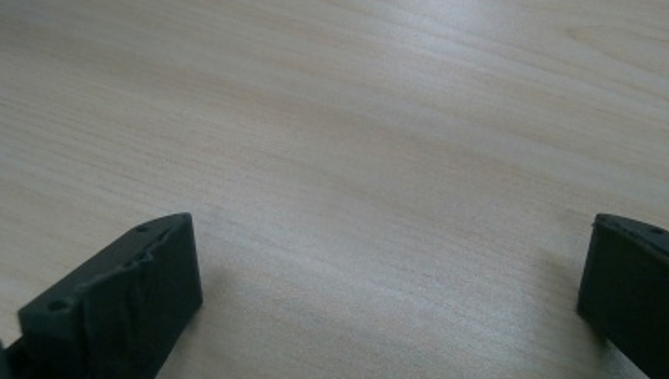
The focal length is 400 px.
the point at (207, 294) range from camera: 4.1 in
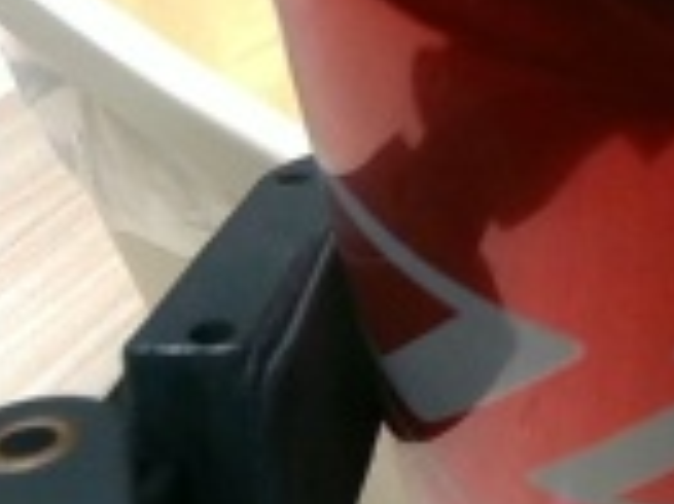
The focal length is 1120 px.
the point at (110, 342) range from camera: 13.7 in
